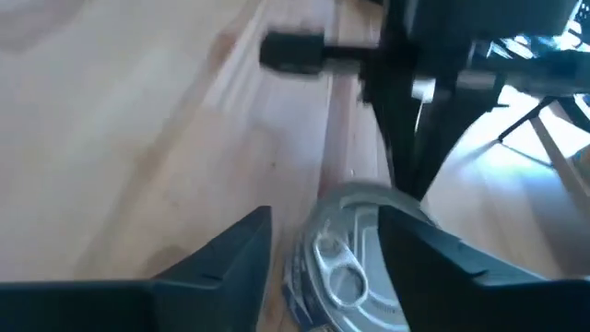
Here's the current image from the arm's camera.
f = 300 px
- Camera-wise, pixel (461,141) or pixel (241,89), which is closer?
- pixel (241,89)
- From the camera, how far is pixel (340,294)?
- around 12.3 cm
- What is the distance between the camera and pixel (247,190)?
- around 16.8 cm
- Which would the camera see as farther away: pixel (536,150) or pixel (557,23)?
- pixel (536,150)
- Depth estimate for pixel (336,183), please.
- around 19.6 cm
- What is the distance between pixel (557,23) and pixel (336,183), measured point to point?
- around 13.0 cm
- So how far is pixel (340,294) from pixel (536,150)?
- around 35.1 cm
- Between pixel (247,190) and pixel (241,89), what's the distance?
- around 8.4 cm
